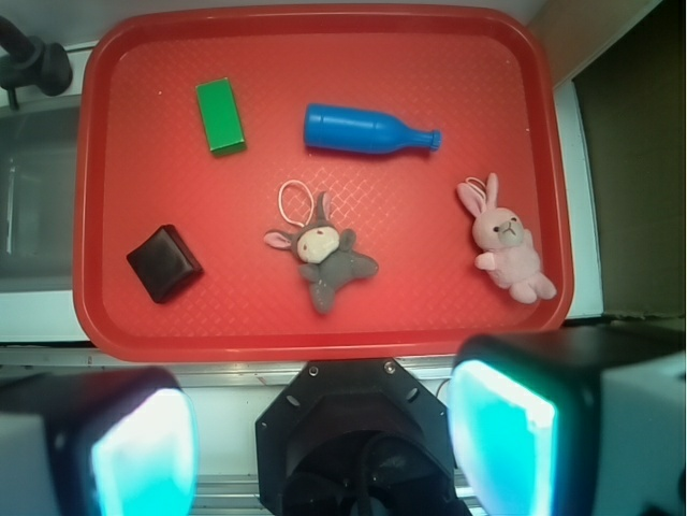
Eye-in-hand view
(1) How far is the spot at column 163, row 124 from the spot at column 523, row 88 in mm? Just the number.
Solution: 332
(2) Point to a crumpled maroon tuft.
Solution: Can't see any crumpled maroon tuft.
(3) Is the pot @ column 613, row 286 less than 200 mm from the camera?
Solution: No pot in this image.
(4) Compute the depth of the red tray @ column 322, row 334 in camera coordinates. I need it in mm. Just the number.
Solution: 295
